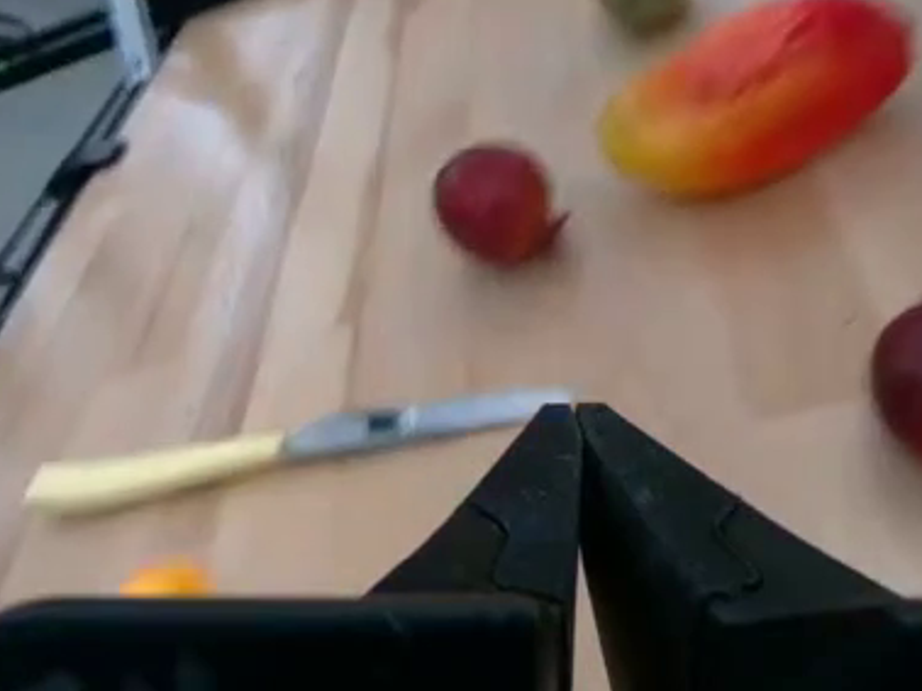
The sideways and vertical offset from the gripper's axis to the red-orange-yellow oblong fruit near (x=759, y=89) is eighty-five millimetres to the right and twenty-six millimetres up.
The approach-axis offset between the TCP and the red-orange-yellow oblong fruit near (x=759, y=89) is one hundred ninety-six millimetres.
